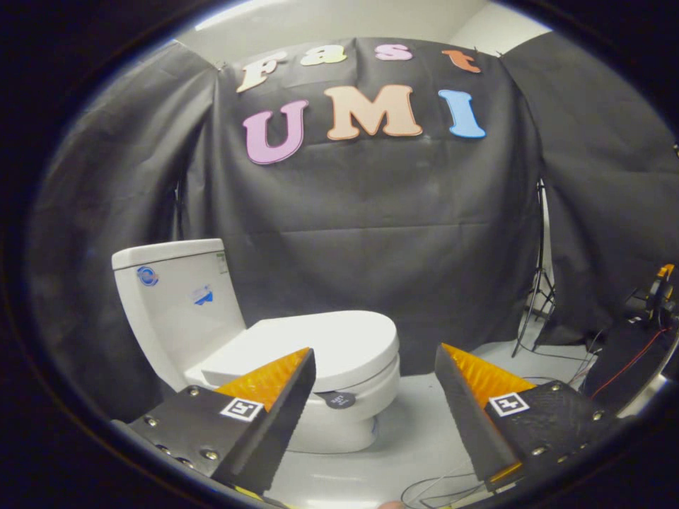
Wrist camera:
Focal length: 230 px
- For this image, determine the depth of the spot at x=450, y=165. A rough figure will do.
- 0.74 metres.
- Depth estimate for the spot at x=554, y=232, please. A rough figure will do.
- 0.68 metres.
- How far is the white floor at x=413, y=431 from me, looking through this camera? A rough figure will do.
- 0.47 metres.
- distance camera the spot at x=351, y=114
A rough figure will do.
- 0.77 metres.
